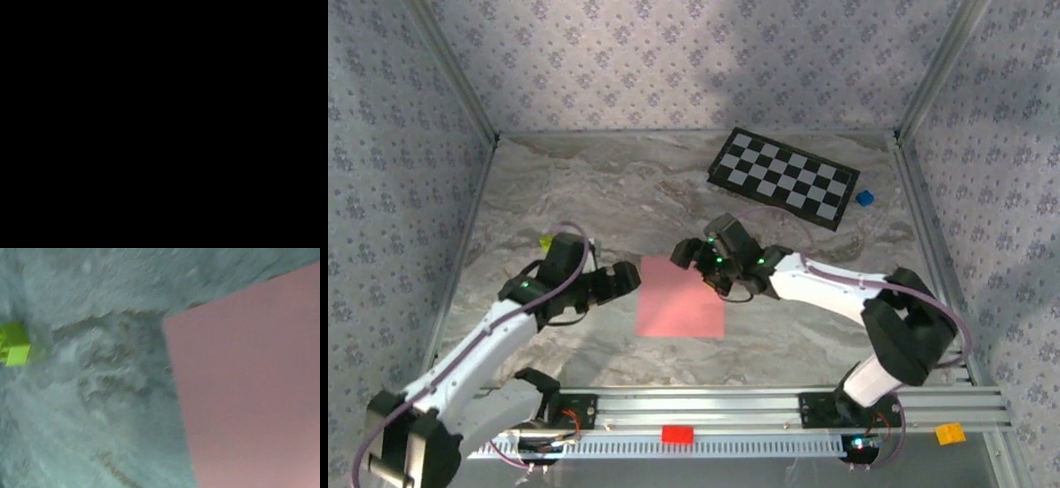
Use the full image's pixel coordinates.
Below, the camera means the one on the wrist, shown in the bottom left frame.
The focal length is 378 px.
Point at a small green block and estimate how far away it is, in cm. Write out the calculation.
Position in the image: (13, 344)
Edges: (5, 323), (18, 366)
Apparent size = √((18 − 5)² + (366 − 323)²) = 45 px
Actual size ≈ 4.4 cm
Distance from the camera = focal length × actual size ÷ apparent size = 378 × 4.4 ÷ 45 = 37.0 cm
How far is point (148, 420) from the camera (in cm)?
26.4
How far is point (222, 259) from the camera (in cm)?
19.1
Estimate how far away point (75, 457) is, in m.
0.36
